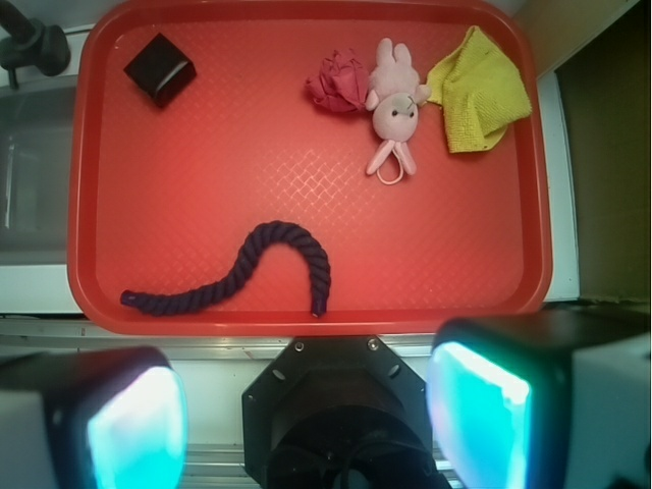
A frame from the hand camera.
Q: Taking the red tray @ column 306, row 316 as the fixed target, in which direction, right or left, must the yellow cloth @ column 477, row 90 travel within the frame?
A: Left.
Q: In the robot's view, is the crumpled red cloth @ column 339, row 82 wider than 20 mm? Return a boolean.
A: True
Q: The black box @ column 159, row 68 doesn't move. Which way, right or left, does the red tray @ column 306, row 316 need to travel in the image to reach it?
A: Left.
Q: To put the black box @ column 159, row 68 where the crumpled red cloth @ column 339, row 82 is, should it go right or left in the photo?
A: Right.
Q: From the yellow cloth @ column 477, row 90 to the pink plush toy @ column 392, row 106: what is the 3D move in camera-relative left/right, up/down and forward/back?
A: Left: 72 mm / down: 19 mm / back: 8 mm.
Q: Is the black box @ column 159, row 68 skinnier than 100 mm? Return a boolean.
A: True
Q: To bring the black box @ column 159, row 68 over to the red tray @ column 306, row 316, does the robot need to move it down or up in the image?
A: Down.
